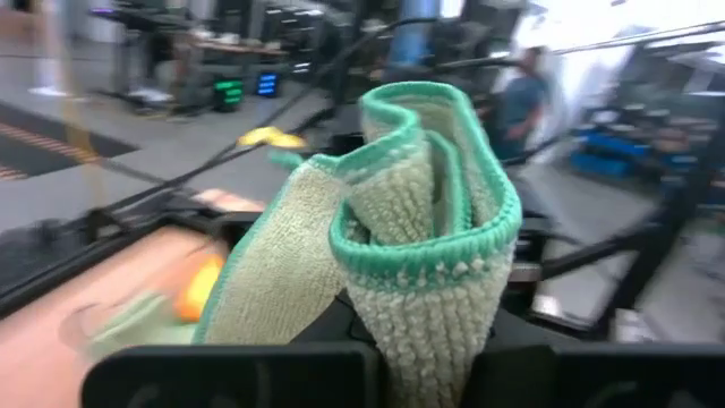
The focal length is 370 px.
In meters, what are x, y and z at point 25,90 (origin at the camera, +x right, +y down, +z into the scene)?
(-3.249, -1.120, 3.472)

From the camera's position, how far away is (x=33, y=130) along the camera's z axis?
2.757 meters

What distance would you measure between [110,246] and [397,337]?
0.551 metres

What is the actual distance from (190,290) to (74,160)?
2795mm

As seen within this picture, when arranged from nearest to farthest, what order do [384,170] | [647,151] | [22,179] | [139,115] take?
[384,170] → [22,179] → [139,115] → [647,151]

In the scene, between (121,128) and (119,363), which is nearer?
(119,363)

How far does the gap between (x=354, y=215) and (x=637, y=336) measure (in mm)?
622

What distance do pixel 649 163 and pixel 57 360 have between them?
17.235 feet

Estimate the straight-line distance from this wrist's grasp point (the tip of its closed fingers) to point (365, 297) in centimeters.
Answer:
4.9

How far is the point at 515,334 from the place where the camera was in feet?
0.198

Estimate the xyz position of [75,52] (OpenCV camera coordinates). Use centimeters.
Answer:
(-325.2, -173.2, 406.4)

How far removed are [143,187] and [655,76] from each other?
503.2 cm

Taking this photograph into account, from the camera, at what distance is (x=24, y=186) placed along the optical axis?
2.104 metres

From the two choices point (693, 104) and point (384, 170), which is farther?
point (693, 104)

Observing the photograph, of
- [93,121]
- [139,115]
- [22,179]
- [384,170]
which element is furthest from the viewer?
[139,115]

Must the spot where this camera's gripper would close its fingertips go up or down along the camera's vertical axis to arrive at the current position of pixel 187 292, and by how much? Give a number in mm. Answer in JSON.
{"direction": "down", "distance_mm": 88}

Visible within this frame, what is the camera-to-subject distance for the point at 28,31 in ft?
13.119

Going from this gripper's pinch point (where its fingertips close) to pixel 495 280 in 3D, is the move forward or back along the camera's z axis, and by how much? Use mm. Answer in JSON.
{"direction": "back", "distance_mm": 49}

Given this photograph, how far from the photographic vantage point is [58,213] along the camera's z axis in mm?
1961

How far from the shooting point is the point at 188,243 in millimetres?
564

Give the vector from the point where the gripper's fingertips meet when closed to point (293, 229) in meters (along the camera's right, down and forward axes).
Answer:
(-0.036, -0.011, 0.021)

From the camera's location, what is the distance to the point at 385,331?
59mm

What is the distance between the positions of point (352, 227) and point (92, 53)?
17.891 feet

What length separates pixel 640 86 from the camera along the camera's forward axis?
156.73 inches

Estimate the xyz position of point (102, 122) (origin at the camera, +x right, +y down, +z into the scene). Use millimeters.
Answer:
(-2371, -760, 3273)

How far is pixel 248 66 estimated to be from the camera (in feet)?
15.555

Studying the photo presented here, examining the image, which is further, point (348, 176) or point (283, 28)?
point (283, 28)
